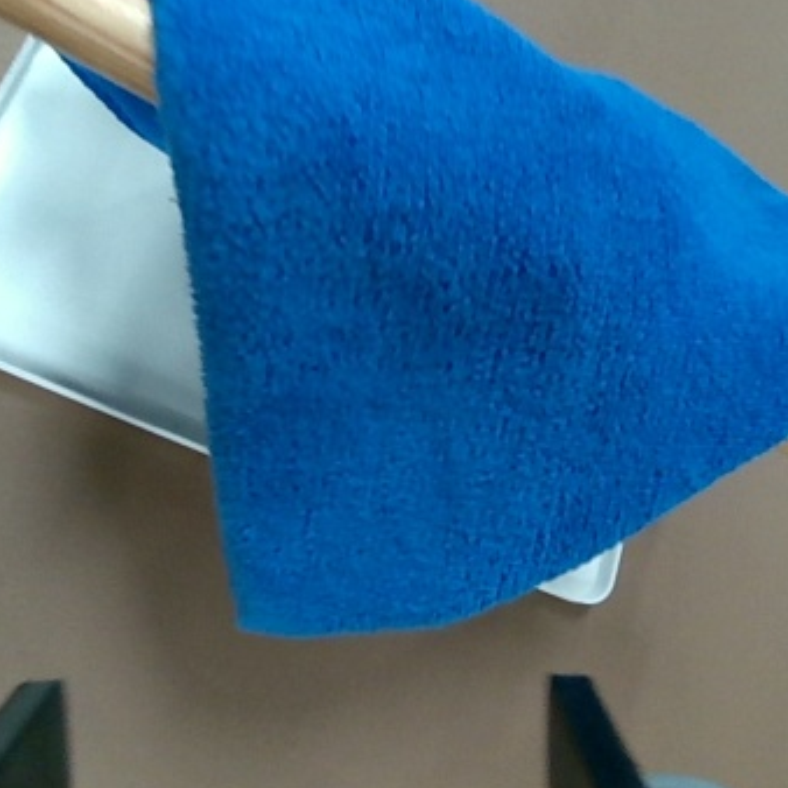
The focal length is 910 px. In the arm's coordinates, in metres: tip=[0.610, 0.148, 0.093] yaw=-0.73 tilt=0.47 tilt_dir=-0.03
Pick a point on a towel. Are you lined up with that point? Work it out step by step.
Towel: pixel (507, 311)
Where the gripper would land: (204, 652)
Gap right in the image ≈ 0.026 m
Gap up in the image ≈ 0.067 m
Image right, in the arm's axes = (cos(yaw), sin(yaw)) = (cos(-0.73), sin(-0.73)) = (0.745, -0.667)
Image up, in the arm's axes = (-sin(yaw), cos(yaw)) = (0.667, 0.745)
Move = gap right × image right + gap up × image up = 0.026 × (0.745, -0.667) + 0.067 × (0.667, 0.745) = (0.064, 0.033) m
New position = tip + move = (0.610, 0.148) + (0.064, 0.033) = (0.674, 0.181) m
Length of the move = √(0.064² + 0.033²) = 0.072 m
Lined up (within 0.02 m)? 0.072 ≥ 0.02, so no
